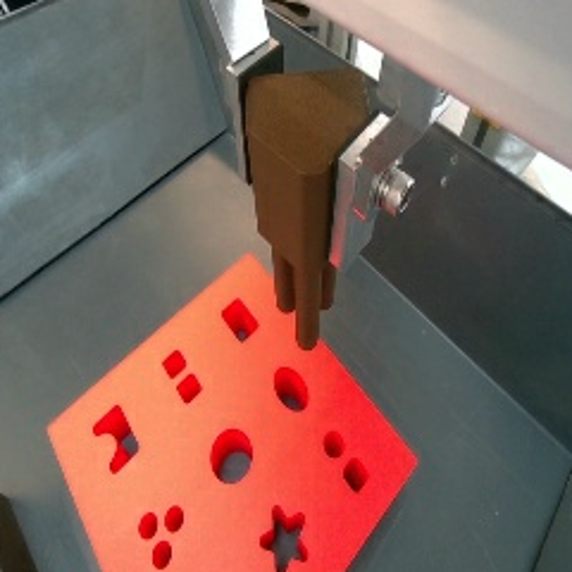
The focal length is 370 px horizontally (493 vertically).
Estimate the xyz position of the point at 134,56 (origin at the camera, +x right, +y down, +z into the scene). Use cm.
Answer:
(-19.8, -22.7, 47.8)

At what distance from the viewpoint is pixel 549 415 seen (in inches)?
14.45

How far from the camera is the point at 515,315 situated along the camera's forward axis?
348 millimetres

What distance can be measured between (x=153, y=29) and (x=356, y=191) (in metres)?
0.49

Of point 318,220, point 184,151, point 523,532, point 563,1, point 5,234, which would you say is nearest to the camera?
point 563,1

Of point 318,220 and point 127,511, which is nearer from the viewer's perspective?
point 318,220

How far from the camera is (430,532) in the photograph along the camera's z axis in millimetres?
334

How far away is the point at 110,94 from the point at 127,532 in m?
0.39

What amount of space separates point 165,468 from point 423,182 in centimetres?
30.4

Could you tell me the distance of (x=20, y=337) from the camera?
40.9 cm

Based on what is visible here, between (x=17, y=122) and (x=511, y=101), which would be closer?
(x=511, y=101)

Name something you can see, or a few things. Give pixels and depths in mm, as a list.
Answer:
- block [175, 473]: 305 mm

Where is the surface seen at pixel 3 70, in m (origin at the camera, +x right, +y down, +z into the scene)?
(-0.324, -0.186, 0.417)

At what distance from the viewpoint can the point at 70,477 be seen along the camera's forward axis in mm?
301

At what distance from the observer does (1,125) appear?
0.42 metres

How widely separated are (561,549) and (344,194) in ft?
1.12

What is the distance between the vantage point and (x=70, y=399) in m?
0.38

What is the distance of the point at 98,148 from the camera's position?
47.2 cm
